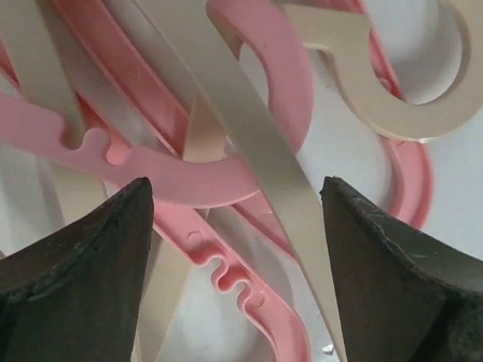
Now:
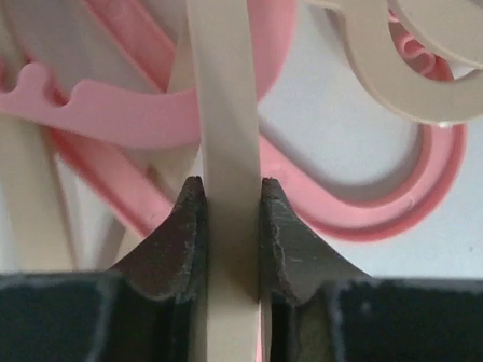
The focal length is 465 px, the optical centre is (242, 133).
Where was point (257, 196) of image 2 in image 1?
on the gripper
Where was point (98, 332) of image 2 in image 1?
on the gripper
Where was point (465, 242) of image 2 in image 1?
hidden
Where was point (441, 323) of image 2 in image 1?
on the gripper
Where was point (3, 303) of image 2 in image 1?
on the gripper
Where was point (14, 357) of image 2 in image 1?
on the gripper
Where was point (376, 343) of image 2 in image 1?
on the gripper
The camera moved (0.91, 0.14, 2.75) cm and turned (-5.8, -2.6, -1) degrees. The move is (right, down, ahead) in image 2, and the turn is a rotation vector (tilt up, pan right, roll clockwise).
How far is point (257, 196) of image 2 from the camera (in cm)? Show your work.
Same point in image 1: it moves with the camera, so can't triangulate
Depth by eye ~ 11.9 cm
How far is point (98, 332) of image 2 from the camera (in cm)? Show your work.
Same point in image 1: it moves with the camera, so can't triangulate
Depth by eye ~ 3.4 cm
